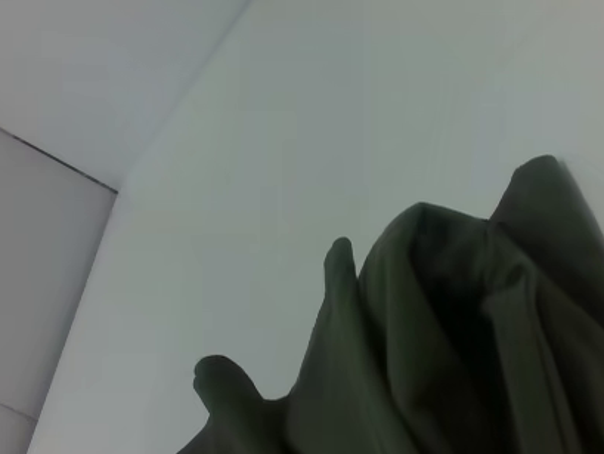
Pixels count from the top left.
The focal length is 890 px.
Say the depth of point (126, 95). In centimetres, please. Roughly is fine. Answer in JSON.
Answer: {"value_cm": 120}
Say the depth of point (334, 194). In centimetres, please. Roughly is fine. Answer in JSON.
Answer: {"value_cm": 55}
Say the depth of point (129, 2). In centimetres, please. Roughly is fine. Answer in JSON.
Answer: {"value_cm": 110}
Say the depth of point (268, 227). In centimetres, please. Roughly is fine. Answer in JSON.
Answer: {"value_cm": 63}
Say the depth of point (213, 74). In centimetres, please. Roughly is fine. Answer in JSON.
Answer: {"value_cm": 109}
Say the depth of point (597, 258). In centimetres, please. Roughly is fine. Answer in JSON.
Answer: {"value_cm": 30}
